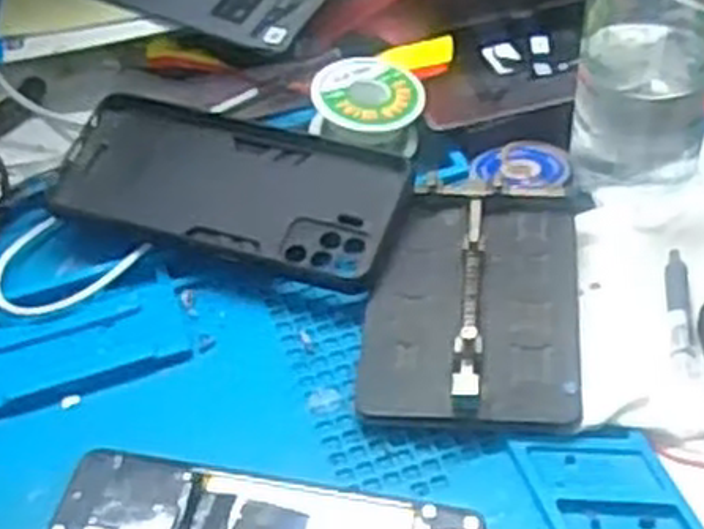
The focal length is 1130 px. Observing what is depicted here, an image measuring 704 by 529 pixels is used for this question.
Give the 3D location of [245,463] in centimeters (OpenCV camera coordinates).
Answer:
(-4.1, 7.7, 44.1)

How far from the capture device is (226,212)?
52.1 cm

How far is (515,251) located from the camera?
502 millimetres

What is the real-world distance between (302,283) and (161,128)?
111 millimetres

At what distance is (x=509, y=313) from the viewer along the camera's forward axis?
0.477 m

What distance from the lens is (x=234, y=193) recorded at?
0.527m

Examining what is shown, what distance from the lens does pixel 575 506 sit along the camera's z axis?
0.421 m

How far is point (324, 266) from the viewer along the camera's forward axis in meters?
0.503

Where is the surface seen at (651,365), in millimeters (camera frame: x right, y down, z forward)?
(121, 41, 459)

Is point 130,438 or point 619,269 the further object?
point 619,269

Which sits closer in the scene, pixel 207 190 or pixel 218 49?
pixel 207 190

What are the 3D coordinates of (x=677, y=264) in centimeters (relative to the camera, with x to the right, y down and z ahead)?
(14.5, 0.0, 50.6)

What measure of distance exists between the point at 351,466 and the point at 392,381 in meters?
0.039

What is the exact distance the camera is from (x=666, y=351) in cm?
46.4

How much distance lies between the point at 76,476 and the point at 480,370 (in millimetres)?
163

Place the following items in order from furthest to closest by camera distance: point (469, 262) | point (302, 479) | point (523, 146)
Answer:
1. point (523, 146)
2. point (469, 262)
3. point (302, 479)

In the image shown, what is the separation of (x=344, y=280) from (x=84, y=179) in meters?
0.139

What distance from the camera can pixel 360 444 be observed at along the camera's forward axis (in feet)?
1.474

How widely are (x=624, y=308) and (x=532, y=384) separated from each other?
62mm

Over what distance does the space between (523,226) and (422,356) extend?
0.283ft

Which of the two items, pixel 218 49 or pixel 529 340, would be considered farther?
pixel 218 49

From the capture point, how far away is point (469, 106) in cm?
56.8

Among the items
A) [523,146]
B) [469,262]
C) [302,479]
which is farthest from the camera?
[523,146]
